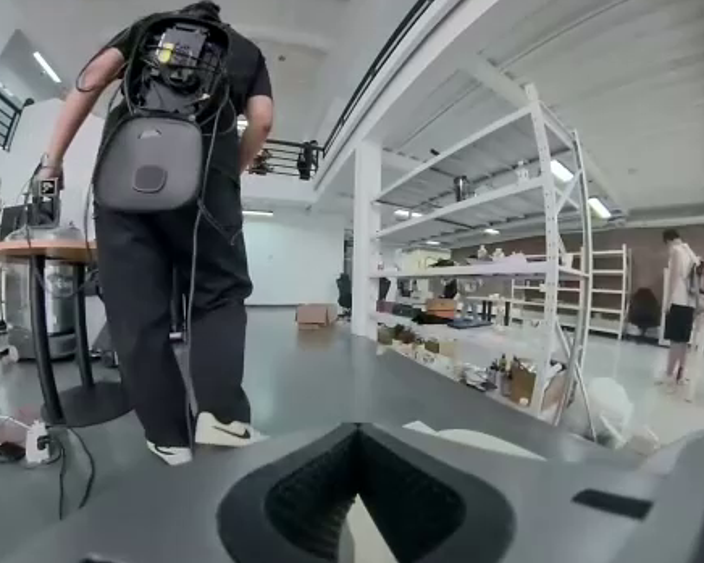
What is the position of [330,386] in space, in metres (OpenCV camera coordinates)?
(-0.129, 0.618, 1.350)

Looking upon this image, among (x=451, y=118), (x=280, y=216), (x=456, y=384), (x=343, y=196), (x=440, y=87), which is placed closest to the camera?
(x=456, y=384)

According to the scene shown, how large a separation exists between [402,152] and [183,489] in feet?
13.196

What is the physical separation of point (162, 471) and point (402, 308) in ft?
6.588

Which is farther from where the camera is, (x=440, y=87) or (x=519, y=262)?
(x=440, y=87)

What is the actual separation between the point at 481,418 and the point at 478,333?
1.965 ft

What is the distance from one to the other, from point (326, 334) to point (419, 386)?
5.312 ft

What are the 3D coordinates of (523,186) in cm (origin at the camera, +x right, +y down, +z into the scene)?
(87.9, -50.6, 107.1)

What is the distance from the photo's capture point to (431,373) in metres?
1.569

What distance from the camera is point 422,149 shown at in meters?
3.231

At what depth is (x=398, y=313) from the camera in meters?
2.241

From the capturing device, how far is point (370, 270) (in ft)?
8.728

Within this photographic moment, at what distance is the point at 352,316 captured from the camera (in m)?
2.808

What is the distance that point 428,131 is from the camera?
2792 millimetres

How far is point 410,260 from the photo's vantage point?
221.9 cm

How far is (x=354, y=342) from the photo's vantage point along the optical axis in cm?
245.2

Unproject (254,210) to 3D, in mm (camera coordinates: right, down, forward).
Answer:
(-2195, -1630, 5228)

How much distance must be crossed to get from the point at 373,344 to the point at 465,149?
1870 mm

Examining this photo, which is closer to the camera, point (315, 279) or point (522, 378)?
point (522, 378)

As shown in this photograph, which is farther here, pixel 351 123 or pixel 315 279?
pixel 315 279

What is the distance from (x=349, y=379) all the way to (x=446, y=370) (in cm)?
88.8

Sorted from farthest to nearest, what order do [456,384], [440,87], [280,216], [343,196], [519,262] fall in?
[280,216] > [343,196] > [440,87] > [456,384] > [519,262]

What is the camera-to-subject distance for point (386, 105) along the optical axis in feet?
7.115
